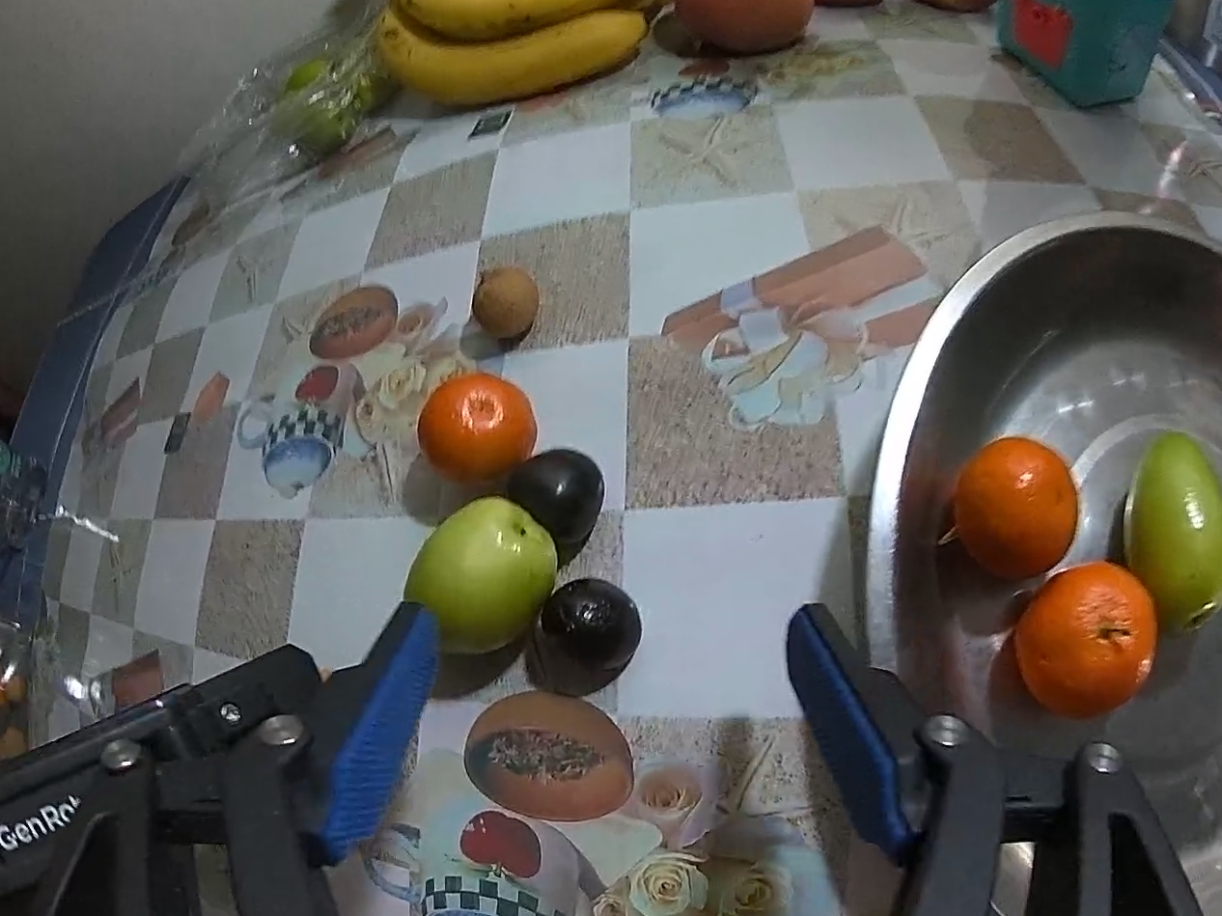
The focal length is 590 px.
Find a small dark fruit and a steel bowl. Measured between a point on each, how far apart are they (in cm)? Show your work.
Small dark fruit: pixel (591, 624), depth ≈ 14.8 cm
Steel bowl: pixel (1105, 332), depth ≈ 14.4 cm
Difference in the image plane ≈ 19.3 cm
Depth difference = 14.8 - 14.4 = 0.4 cm
Total distance = sqrt(difference in the image plane^2 + depth difference^2) = sqrt(19.3^2 + 0.4^2) = 19.3 cm
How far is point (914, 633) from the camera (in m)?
0.122
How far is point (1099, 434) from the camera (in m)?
0.140
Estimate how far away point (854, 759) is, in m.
0.075
